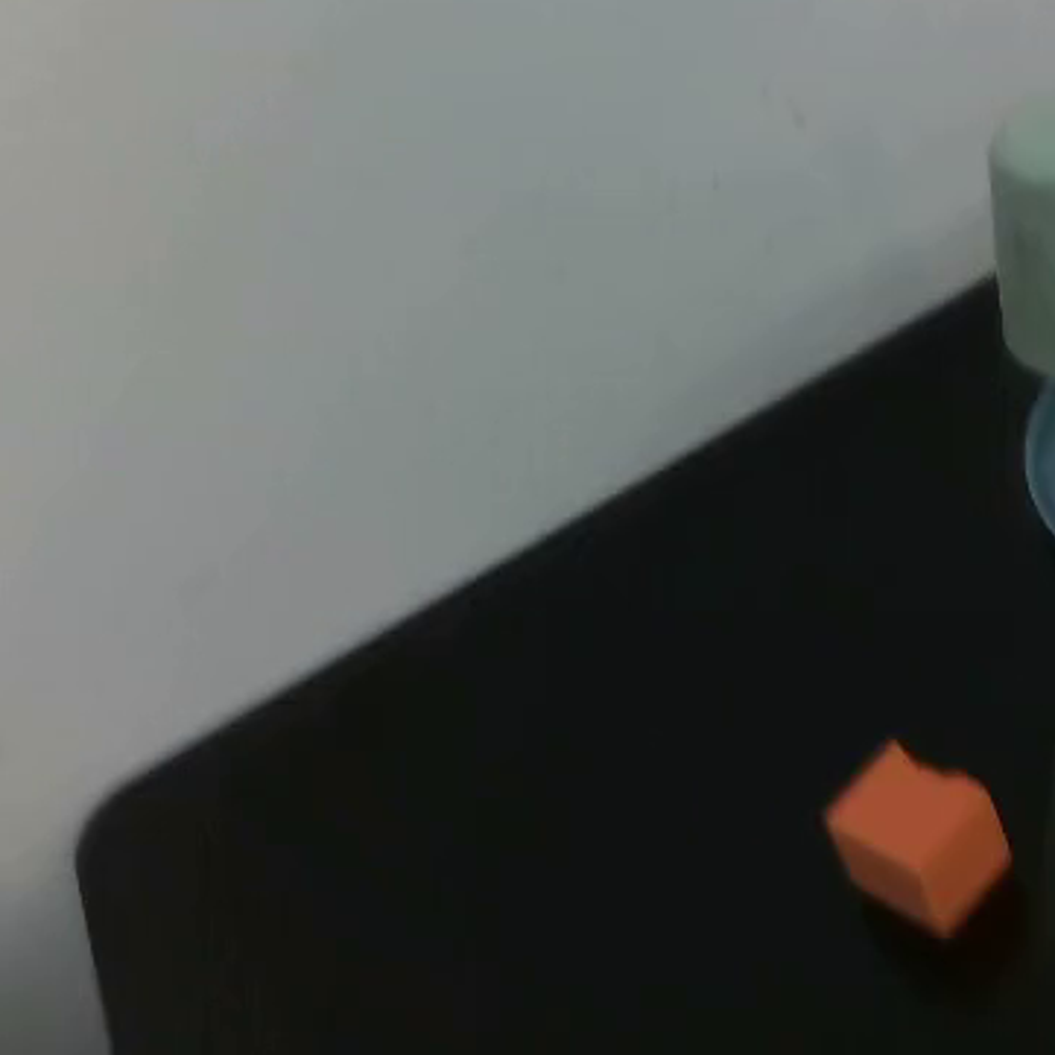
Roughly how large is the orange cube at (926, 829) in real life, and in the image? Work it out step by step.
True span ≈ 5.1 cm
Edges: (870, 894), (970, 779)
Span in the image = √((970 - 870)² + (894 - 779)²) = 152 px
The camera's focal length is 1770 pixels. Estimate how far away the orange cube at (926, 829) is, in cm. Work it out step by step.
Distance = focal length · true span / span in the image = 1770 · 5.1 / 152 = 59.4 cm
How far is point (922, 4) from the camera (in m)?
0.727
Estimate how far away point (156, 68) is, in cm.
64.4
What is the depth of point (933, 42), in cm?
73.9
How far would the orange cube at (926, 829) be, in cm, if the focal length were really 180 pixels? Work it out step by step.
Distance = focal length · true span / span in the image = 180 · 5.1 / 152 = 6.0 cm
